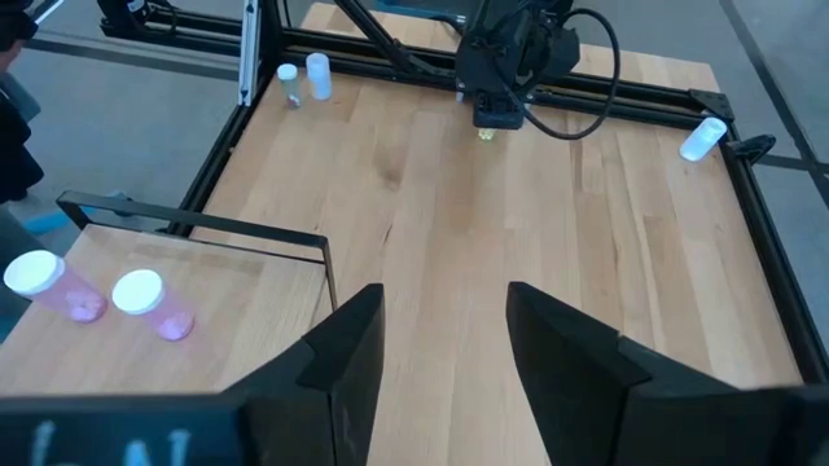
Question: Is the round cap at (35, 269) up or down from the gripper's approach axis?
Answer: Down

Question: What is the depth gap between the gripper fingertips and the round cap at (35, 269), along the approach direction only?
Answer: 0.126m

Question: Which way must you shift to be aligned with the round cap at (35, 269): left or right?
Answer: Left

